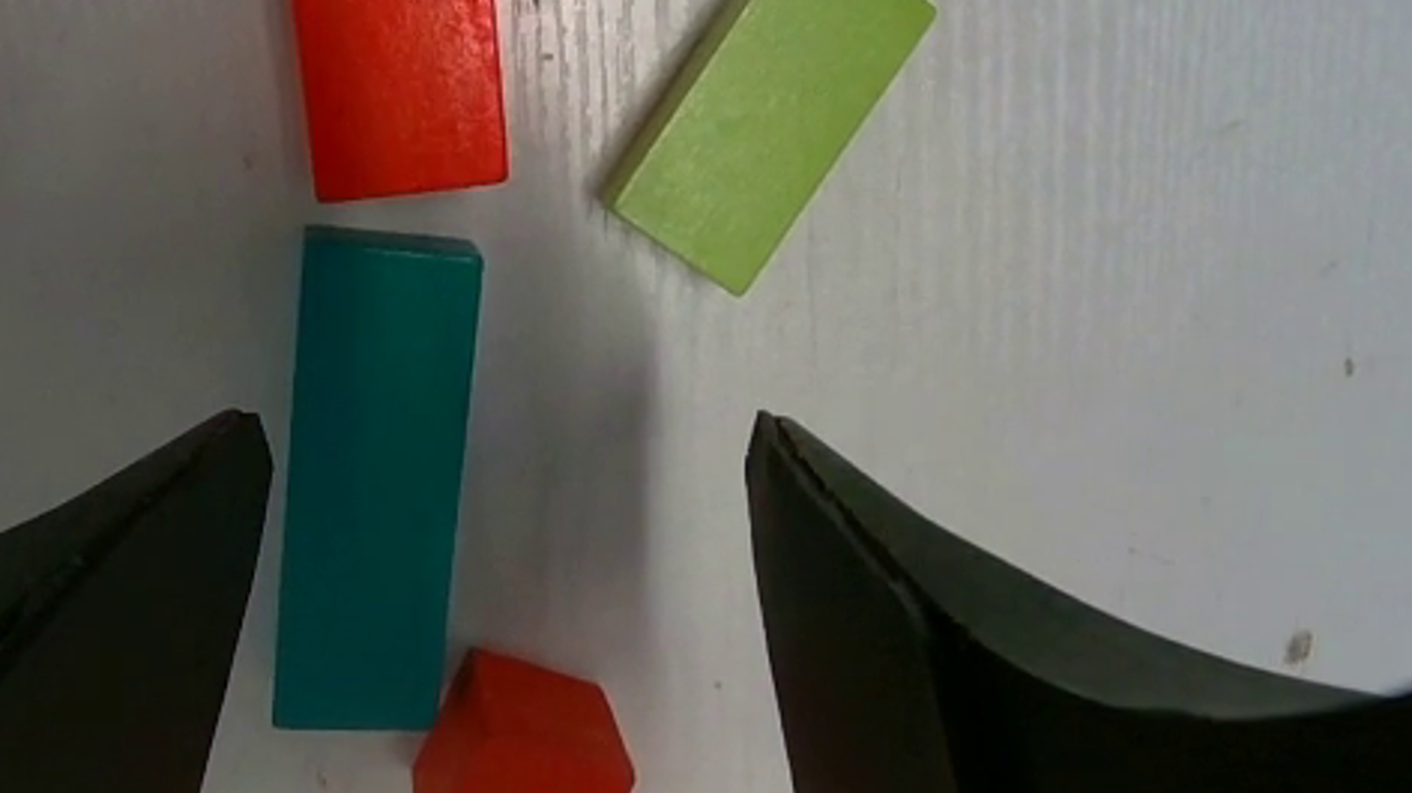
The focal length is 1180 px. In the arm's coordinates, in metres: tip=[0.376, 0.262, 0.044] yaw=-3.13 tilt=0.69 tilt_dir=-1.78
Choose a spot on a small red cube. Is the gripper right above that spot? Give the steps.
Small red cube: pixel (525, 773)
Spot straight below the gripper: (486, 396)
Gap right in the picture ≈ 0.004 m
Gap up in the picture ≈ -0.055 m
Picture right, in the arm's axes = (cos(yaw), sin(yaw)) = (cos(-3.13), sin(-3.13)) = (-1.000, -0.012)
Picture up, in the arm's axes = (-sin(yaw), cos(yaw)) = (0.012, -1.000)
Move = gap right · picture right + gap up · picture up = 0.004 · (-1.000, -0.012) + (-0.055) · (0.012, -1.000) = (-0.005, 0.055) m
New position = tip + move = (0.376, 0.262) + (-0.005, 0.055) = (0.371, 0.317) m
Distance to move = √((-0.005)² + 0.055²) = 0.055 m
Lined up (within 0.02 m)? 0.055 ≥ 0.02, so no
